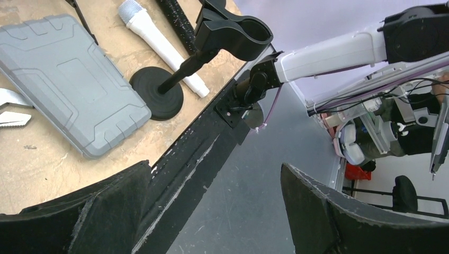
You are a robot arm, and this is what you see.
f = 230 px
the white microphone offset from gripper (L/R) ... Left 16.2 cm.
left/right shift for the clip stand at pixel column 239, row 34 ... Right 2.2 cm.
remaining TCP advance to the white microphone ... 34.5 cm.
